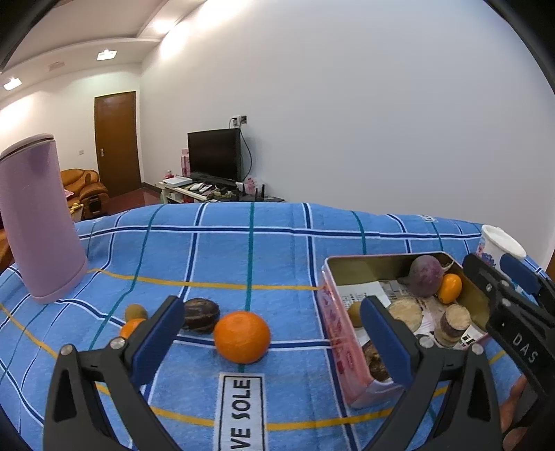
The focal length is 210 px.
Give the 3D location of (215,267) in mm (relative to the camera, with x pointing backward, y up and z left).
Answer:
(-258, -38, 71)

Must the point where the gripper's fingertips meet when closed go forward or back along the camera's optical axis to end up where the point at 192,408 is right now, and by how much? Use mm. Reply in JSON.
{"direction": "back", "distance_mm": 18}

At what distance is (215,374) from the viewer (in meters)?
0.144

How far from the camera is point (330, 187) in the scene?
131.1 cm

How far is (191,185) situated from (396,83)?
187.3 cm

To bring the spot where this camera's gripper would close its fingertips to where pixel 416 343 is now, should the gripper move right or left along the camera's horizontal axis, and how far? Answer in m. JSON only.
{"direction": "right", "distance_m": 0.057}

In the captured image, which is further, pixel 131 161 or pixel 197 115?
pixel 131 161

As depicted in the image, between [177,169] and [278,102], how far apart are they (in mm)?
1813

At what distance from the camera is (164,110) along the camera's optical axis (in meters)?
2.357

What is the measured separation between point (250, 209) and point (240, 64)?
70.66 inches

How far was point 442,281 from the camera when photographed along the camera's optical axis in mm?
203

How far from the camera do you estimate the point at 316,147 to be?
49.94 inches

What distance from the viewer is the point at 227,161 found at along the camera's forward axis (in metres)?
1.657

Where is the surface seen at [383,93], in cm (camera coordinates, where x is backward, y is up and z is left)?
(-85.4, 80.1, -62.0)

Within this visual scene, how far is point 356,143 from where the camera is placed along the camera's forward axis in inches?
42.89

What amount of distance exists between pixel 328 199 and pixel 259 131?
752 millimetres

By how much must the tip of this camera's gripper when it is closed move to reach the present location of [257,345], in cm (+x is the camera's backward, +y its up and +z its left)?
(-1.9, -4.9, 1.1)

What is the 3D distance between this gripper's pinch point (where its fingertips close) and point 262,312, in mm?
91

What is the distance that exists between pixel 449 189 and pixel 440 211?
135 mm

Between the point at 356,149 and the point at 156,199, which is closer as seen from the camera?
the point at 356,149

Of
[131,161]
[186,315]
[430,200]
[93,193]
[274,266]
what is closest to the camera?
[186,315]

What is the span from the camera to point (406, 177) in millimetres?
968

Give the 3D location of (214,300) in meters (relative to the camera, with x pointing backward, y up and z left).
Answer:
(-0.222, -0.070, 0.063)

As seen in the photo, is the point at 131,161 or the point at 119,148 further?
the point at 131,161

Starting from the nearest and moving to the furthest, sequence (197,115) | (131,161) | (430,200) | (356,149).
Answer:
1. (430,200)
2. (356,149)
3. (197,115)
4. (131,161)

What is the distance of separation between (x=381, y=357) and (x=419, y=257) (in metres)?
0.203

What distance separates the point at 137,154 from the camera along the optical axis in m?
3.394
